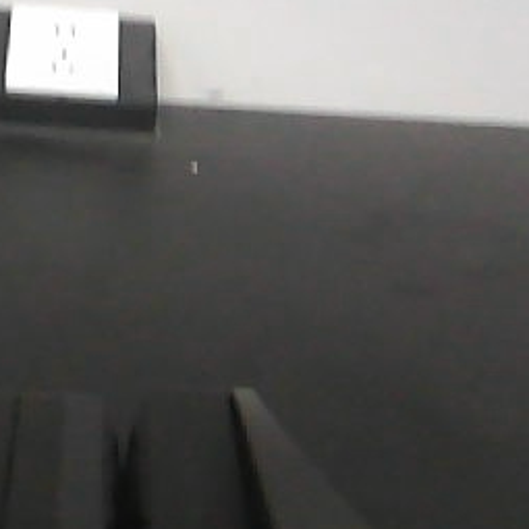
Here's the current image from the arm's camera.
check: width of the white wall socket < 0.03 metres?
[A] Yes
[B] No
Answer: B
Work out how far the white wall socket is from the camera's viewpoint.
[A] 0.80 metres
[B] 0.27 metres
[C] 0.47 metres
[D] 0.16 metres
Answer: A
